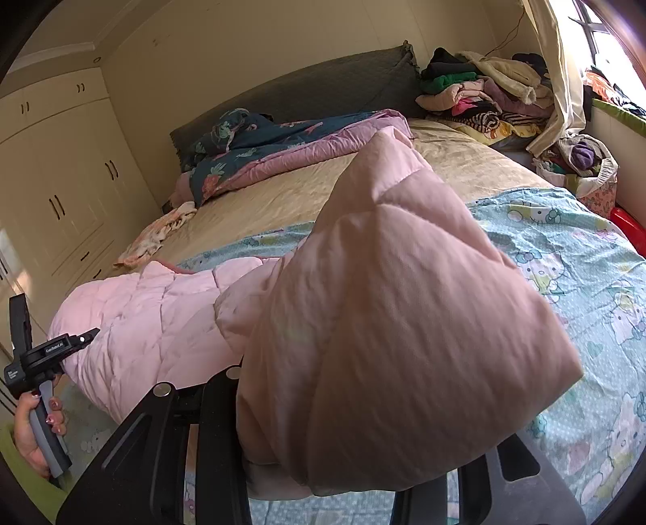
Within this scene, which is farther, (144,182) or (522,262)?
(144,182)

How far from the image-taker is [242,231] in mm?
695

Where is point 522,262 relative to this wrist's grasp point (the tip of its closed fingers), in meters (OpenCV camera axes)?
(0.289, -0.040, 0.143)

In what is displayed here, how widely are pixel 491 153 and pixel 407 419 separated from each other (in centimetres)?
88.6

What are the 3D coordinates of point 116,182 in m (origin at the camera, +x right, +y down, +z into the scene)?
(-2.142, -0.858, 1.813)

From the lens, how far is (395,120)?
3.261ft

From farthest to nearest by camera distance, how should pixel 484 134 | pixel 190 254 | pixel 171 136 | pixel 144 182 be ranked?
pixel 144 182 → pixel 171 136 → pixel 484 134 → pixel 190 254

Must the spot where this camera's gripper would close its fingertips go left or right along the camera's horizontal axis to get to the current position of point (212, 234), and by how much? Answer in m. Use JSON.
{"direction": "left", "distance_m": 0.367}

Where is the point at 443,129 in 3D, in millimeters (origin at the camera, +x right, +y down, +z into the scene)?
(602, -670, 981)

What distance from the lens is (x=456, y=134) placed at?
0.861 meters

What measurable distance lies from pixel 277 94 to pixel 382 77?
0.804 meters

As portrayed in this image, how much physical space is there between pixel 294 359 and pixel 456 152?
87.1 centimetres

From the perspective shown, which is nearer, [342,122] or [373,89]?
[342,122]

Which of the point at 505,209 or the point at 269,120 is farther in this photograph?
the point at 269,120

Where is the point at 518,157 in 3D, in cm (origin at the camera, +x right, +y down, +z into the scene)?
(115.2, -63.0, 100.3)

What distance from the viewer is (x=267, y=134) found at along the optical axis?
1.263 metres

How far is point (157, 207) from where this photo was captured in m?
2.426

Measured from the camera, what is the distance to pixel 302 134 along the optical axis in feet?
3.771

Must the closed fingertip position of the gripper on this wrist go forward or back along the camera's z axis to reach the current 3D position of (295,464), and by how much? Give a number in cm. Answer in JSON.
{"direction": "back", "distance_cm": 8.1}

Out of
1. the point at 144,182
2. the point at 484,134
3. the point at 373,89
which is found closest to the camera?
the point at 484,134

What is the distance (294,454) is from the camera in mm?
49

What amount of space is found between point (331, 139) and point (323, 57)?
1161 mm

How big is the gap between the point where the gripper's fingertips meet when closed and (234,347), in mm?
52

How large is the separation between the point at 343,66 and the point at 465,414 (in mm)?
2059

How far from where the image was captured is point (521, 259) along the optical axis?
0.908 feet

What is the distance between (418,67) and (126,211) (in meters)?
2.993

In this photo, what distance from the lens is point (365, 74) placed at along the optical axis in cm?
140.2
